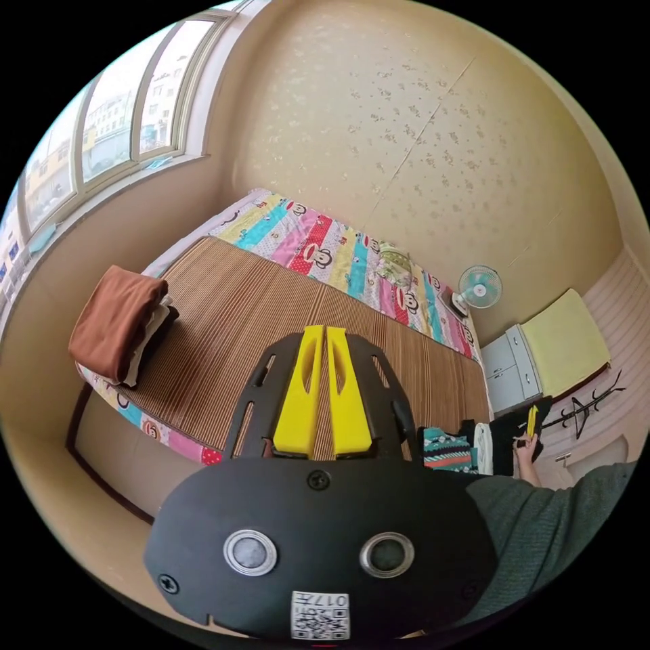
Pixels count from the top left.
Nearer to camera: pixel (426,428), or the fan at (480,288)? Answer in JSON.
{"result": "pixel (426,428)"}
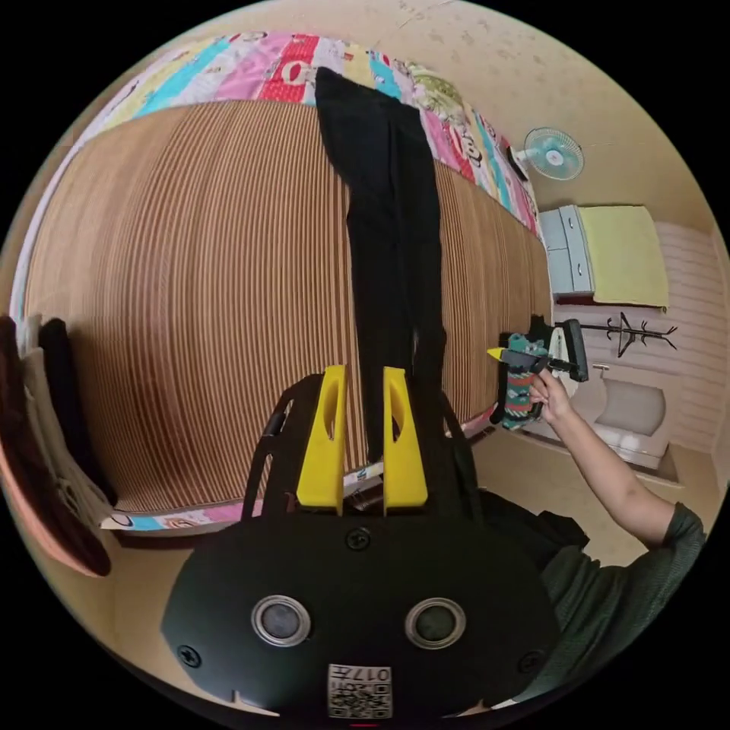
Nearer to camera: pixel (449,327), or the patterned sock at (519,395)? Answer in JSON.
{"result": "pixel (449,327)"}
